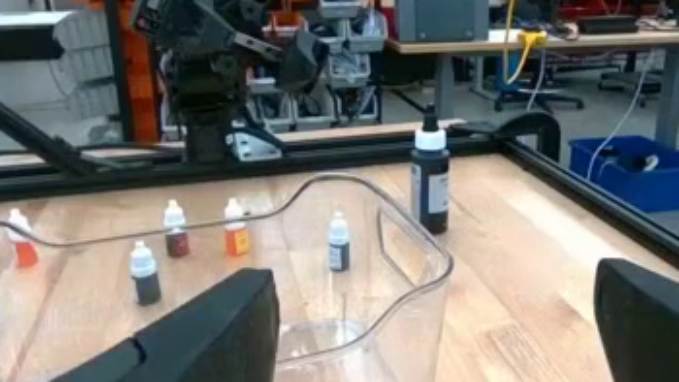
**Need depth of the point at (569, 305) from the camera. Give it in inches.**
About 17.9 in from the camera.

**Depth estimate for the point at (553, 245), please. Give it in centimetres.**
55.1 cm from the camera.

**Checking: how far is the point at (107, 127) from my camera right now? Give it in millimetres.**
Close to 2460 mm.

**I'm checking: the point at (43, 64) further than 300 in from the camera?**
No.

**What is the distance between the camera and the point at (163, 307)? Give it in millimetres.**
Maybe 481 mm.

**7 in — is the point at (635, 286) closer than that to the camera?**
Yes.

